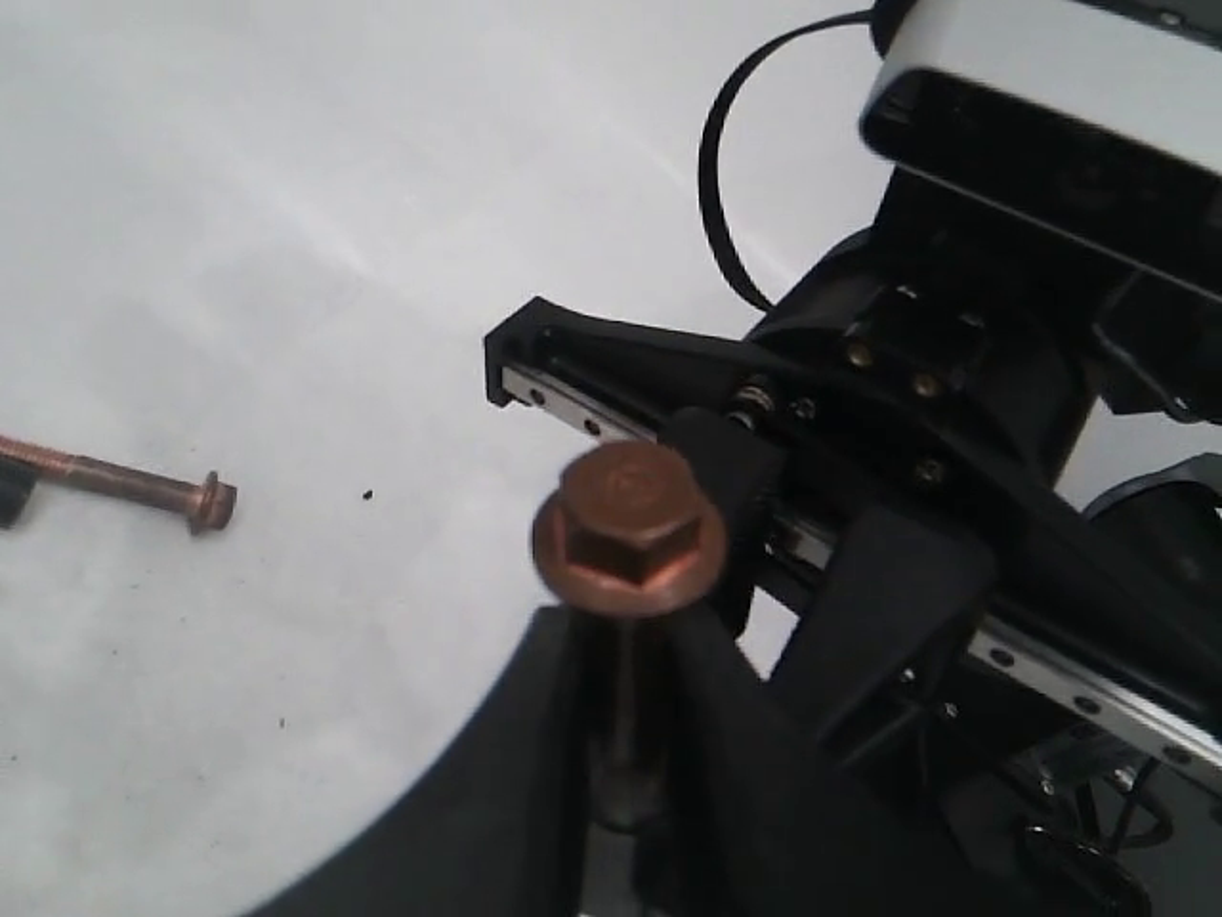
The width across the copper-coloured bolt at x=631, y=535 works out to 1.8 centimetres.
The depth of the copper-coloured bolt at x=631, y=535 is 8.9 centimetres.
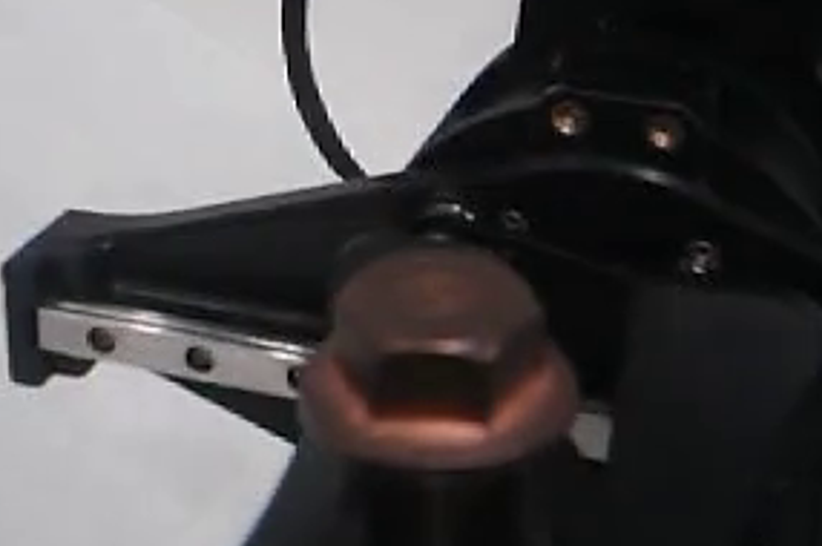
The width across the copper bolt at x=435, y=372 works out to 1.9 centimetres.
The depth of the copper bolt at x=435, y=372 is 10.2 centimetres.
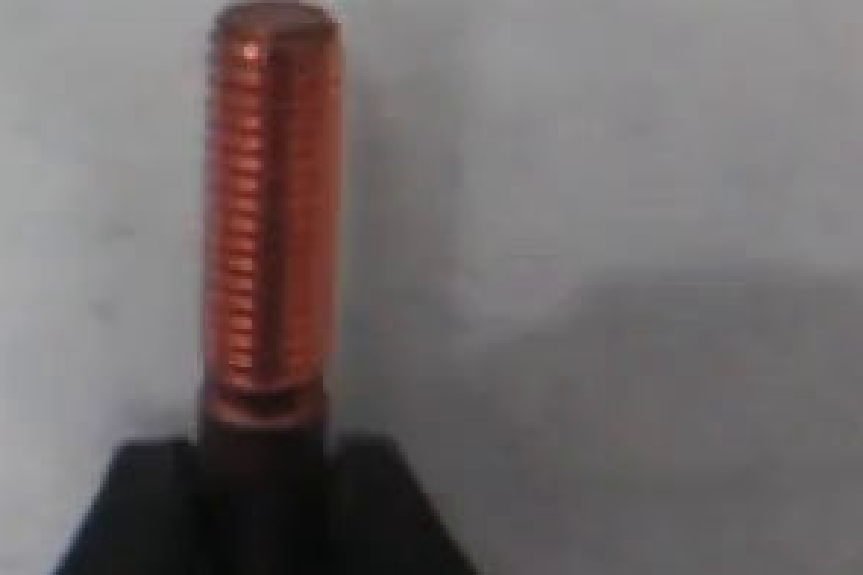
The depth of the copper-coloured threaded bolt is 10.0 centimetres.
